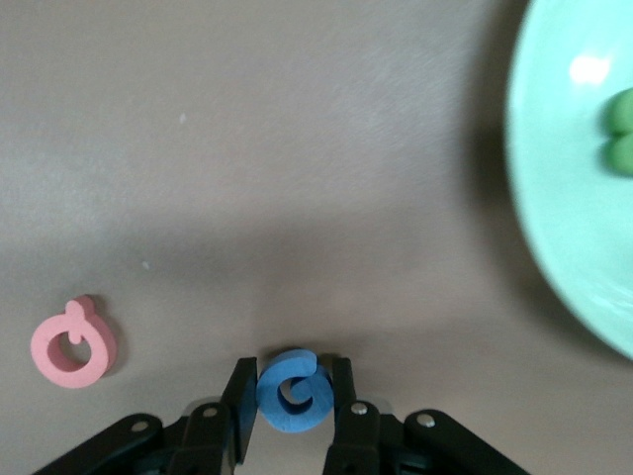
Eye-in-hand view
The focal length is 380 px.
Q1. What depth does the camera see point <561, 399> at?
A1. Approx. 16.3 cm.

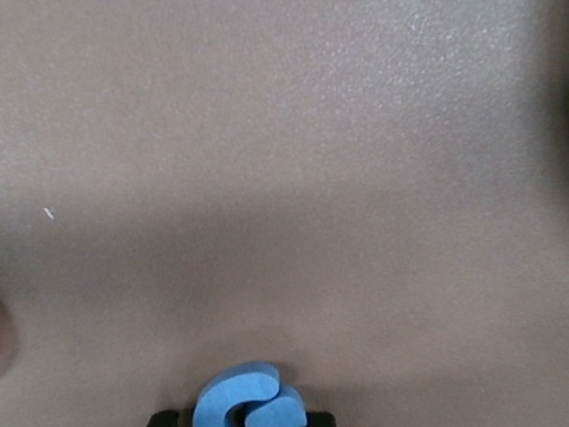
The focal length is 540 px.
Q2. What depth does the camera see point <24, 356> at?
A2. Approx. 14.8 cm.

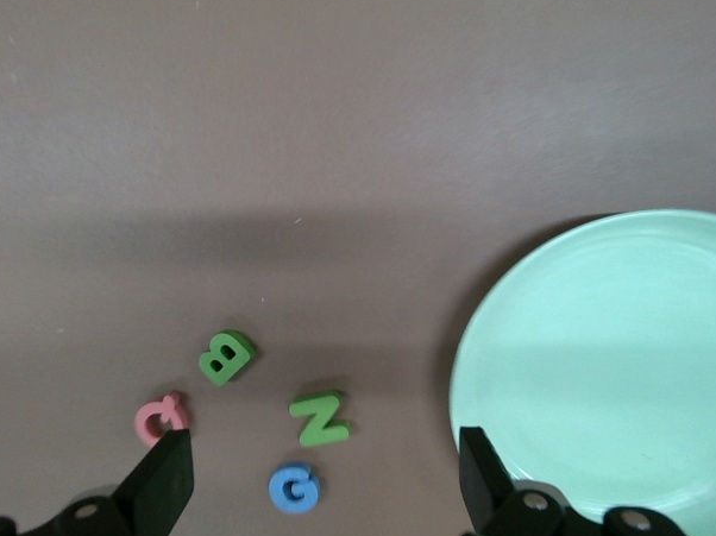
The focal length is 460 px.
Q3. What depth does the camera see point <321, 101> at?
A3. Approx. 25.3 cm.

